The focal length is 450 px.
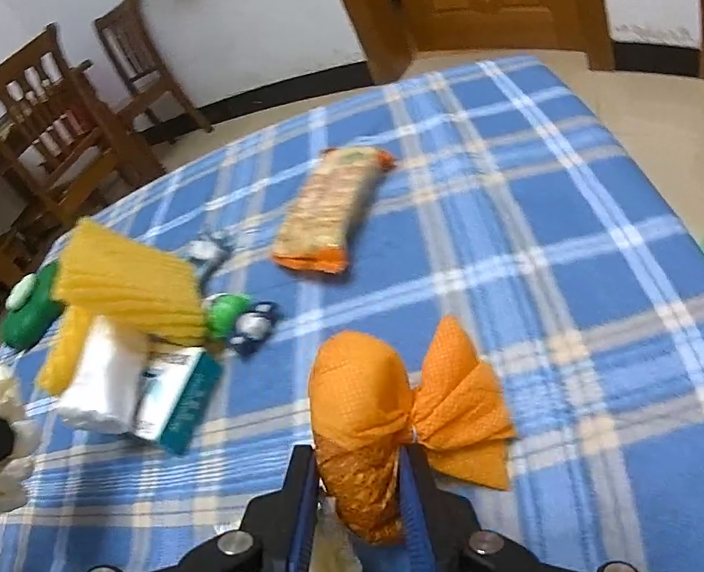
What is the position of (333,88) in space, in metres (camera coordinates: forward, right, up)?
(1.935, -0.083, 0.917)

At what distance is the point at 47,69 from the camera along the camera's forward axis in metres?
1.16

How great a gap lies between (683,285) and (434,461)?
0.413 ft

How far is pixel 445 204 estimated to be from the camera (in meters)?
0.23

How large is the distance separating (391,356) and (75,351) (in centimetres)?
16.5

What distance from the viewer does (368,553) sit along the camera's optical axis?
0.425 ft

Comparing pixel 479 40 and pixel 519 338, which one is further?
pixel 479 40

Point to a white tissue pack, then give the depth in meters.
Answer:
[103,386], 0.176 meters

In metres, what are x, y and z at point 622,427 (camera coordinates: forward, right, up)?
(0.125, 0.090, -0.044)

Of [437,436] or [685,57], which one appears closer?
[437,436]

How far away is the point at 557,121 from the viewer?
0.25 metres

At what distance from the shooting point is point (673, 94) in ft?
3.77

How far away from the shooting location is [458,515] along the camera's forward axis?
84 mm

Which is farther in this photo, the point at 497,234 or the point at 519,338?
the point at 497,234

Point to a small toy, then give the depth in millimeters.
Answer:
(253, 327), 207 millimeters

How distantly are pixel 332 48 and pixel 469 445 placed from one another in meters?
1.98

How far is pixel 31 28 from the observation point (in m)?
1.95

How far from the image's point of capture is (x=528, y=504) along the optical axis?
12.1 cm

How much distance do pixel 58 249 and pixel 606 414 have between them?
0.56 meters
